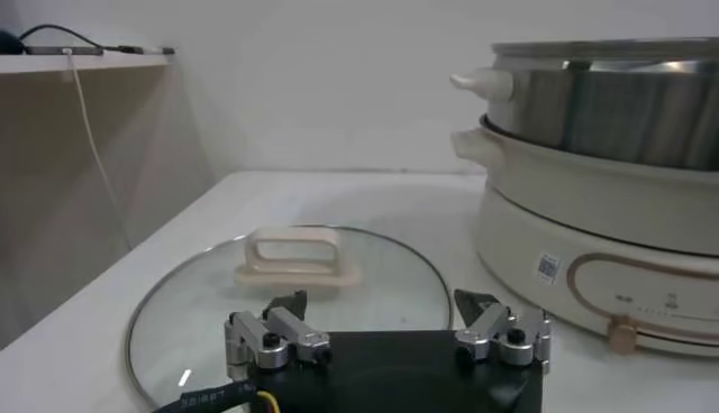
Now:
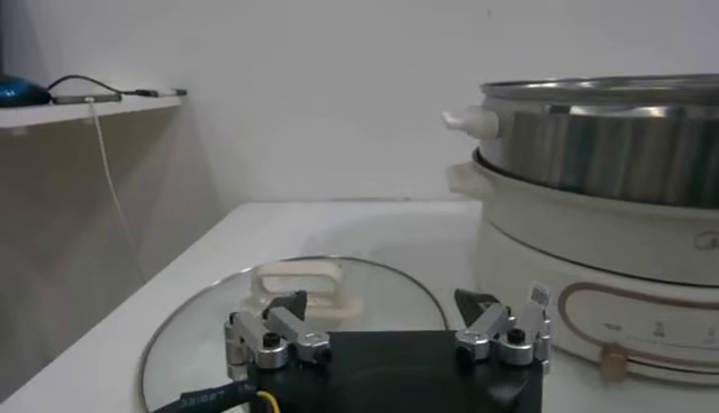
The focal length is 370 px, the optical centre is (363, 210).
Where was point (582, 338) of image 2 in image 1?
[589, 309]
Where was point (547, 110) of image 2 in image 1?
[565, 67]
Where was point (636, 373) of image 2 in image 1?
[645, 346]
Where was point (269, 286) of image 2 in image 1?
[264, 253]
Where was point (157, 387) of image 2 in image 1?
[146, 357]
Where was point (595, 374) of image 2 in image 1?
[603, 347]
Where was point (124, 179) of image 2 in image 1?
[108, 142]
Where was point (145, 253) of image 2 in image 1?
[133, 220]
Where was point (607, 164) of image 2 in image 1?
[631, 126]
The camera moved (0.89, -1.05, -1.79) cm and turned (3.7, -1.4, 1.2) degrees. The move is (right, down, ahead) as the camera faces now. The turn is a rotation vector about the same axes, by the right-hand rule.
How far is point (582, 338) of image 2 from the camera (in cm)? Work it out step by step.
Same point in image 1: (589, 309)
Lens distortion: small
With the camera's turn undone = (589, 309) rotated by (-3.7, 1.4, -1.2) degrees = (609, 332)
Parallax in x = 609 - 582 = 27 px
Pixels from centre = 609 - 363 = 246 px
Depth = (focal length · move right - pixels from centre · move ahead) / parallax = (370 · 0.89 - 246 · (-1.79)) / 27 = (329.3 - (-440.34)) / 27 = 769.64 / 27 = 28.5 cm
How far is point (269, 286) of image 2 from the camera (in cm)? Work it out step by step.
Same point in image 1: (264, 253)
Lens distortion: small
With the camera's turn undone = (264, 253) rotated by (-3.7, 1.4, -1.2) degrees = (274, 279)
Parallax in y = 279 - 286 = -7 px, too small to triangulate
Depth ≈ 36.2 cm
